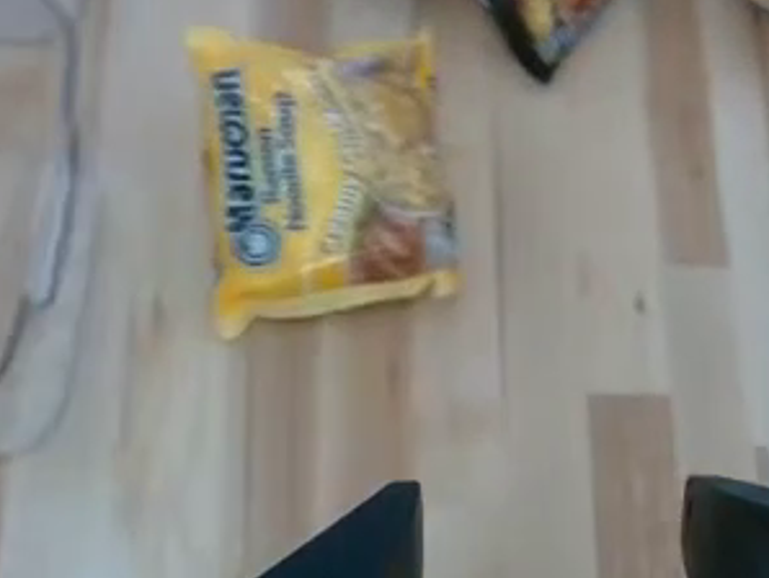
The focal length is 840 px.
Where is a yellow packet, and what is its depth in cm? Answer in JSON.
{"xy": [331, 210], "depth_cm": 38.5}
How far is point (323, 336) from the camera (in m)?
0.40
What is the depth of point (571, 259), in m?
0.44
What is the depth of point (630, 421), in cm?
42.3
